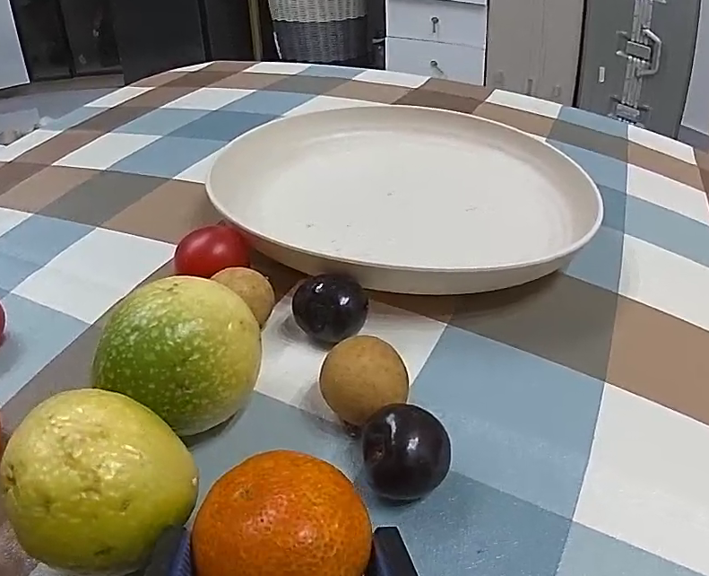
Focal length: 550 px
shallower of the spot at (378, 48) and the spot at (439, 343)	The spot at (439, 343).
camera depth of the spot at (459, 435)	189mm.
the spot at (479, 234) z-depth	296mm.
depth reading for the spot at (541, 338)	234mm.
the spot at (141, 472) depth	121mm.
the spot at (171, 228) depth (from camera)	306mm.
